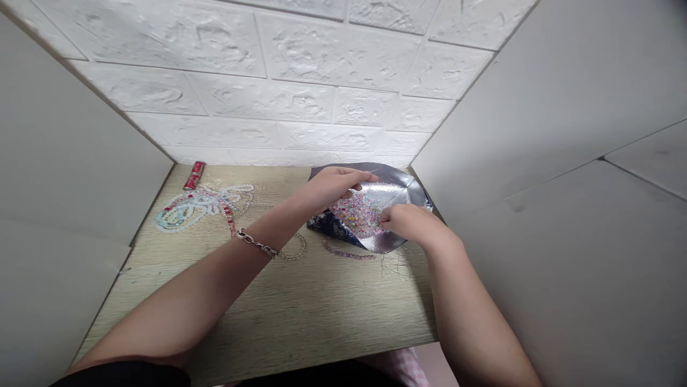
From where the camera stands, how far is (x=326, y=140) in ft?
1.128

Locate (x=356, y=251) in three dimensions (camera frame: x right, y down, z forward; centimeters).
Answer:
(2.4, 12.1, 27.4)

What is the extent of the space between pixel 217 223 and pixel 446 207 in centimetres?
40.1

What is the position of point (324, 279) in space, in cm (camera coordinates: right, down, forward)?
(-2.4, 15.9, 24.0)

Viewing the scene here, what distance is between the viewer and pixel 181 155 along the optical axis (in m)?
0.348

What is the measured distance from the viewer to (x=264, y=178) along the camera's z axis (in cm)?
35.9

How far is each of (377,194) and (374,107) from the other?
20.9 cm

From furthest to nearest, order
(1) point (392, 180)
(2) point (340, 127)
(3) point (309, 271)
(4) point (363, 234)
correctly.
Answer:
(1) point (392, 180), (2) point (340, 127), (4) point (363, 234), (3) point (309, 271)

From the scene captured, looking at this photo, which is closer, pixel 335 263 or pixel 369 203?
pixel 335 263

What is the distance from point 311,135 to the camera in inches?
12.91

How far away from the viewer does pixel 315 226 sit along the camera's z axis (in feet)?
0.923

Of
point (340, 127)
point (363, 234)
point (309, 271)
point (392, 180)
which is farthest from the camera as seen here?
point (392, 180)

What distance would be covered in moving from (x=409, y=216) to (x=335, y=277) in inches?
6.12

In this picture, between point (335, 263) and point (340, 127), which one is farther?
point (340, 127)

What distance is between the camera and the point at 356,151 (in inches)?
15.11

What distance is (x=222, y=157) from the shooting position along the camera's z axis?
0.361 m

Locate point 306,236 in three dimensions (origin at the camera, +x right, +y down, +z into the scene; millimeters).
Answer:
(-57, 92, 280)

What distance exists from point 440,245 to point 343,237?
12.5 centimetres

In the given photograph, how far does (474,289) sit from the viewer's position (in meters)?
0.185

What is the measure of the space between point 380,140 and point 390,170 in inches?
3.66

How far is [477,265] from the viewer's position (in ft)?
0.866

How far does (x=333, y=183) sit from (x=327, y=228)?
4.60 inches
